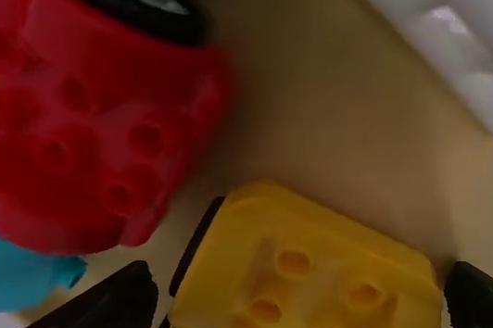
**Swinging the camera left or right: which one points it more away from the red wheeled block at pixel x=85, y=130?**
right

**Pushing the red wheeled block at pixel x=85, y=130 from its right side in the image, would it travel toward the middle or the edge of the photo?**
the edge

